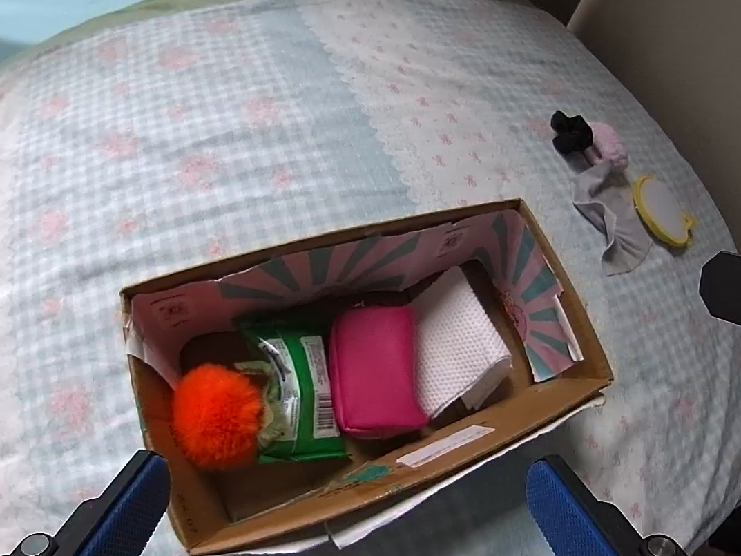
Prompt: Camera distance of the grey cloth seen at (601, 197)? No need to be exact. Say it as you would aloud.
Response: forty-six centimetres

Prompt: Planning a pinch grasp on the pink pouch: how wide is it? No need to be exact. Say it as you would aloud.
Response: six centimetres

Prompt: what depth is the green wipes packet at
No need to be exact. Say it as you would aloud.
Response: thirty centimetres

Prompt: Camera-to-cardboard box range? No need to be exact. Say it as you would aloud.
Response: thirty centimetres

